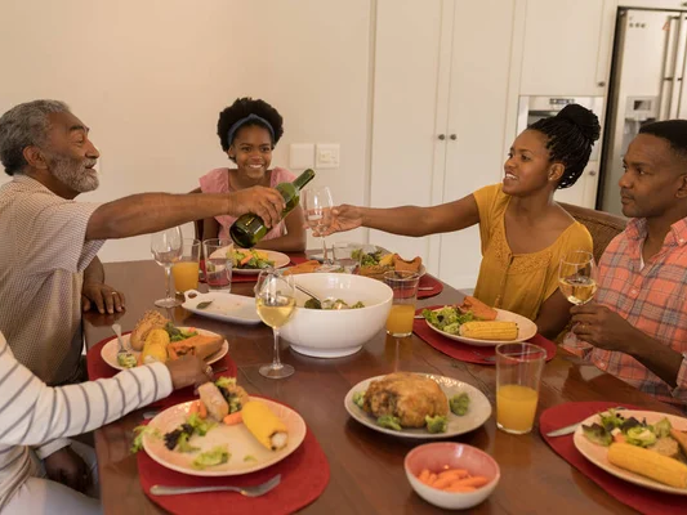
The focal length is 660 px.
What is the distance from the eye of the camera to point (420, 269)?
6.63 ft

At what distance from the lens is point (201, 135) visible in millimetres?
3522

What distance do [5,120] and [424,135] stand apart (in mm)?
2630

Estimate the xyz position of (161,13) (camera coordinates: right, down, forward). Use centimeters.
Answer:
(-91, -123, 330)

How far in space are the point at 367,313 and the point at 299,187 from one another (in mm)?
736

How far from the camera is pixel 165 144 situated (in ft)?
11.4

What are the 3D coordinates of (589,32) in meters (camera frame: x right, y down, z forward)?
(1.55, -1.42, 4.18)

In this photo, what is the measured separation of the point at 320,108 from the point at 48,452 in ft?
8.69

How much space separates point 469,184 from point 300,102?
1224 mm

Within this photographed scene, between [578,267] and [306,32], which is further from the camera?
[306,32]

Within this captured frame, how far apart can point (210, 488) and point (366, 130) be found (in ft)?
10.2

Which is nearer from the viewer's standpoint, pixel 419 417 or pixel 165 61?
pixel 419 417

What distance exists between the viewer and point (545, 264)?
79.4 inches

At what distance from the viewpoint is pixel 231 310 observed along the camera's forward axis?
1692mm

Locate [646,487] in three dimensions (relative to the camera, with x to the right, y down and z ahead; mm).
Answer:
(446, 339, 975)

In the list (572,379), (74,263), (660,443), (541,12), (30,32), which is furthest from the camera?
(541,12)

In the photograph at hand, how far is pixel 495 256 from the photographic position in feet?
7.09

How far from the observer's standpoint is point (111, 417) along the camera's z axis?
1.11 metres

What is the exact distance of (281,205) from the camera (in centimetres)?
169

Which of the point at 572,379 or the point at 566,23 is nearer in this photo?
the point at 572,379

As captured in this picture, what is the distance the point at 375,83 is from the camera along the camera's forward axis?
12.4 feet

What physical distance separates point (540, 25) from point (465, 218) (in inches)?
91.1

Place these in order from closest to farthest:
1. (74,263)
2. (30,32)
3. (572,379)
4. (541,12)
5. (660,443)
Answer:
1. (660,443)
2. (572,379)
3. (74,263)
4. (30,32)
5. (541,12)
